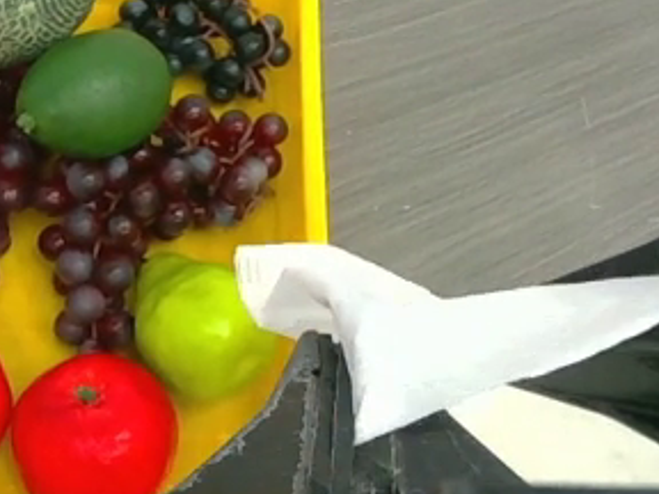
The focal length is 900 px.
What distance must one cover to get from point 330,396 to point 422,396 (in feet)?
0.040

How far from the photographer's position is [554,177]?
629mm

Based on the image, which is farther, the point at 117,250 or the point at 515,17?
the point at 515,17

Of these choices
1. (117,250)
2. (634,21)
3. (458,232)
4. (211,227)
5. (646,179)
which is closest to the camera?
(117,250)

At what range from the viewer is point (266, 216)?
1.786 ft

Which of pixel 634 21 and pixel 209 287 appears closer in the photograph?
pixel 209 287

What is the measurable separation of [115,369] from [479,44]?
38.3cm

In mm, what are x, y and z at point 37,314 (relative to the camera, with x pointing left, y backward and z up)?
(155, -486, -36)

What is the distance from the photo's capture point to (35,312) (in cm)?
48.6

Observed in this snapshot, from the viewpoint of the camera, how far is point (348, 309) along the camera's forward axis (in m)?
0.149

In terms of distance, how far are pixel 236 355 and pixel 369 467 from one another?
1.179 ft

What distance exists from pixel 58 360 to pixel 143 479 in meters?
0.098

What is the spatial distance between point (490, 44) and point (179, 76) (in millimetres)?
241

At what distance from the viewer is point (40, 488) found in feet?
1.327

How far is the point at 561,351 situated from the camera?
13.4cm

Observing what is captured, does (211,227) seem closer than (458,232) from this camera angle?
Yes

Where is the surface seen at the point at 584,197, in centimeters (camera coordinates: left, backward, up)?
(-18.1, -62.8, 3.5)

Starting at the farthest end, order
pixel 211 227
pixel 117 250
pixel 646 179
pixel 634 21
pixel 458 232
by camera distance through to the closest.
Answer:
pixel 634 21 → pixel 646 179 → pixel 458 232 → pixel 211 227 → pixel 117 250

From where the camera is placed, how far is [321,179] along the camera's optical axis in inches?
19.75

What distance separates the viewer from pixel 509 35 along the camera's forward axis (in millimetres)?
676

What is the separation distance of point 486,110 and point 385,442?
56.1cm

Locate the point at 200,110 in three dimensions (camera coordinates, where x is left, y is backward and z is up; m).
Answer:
(0.072, -0.507, 0.076)

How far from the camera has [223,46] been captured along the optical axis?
570mm
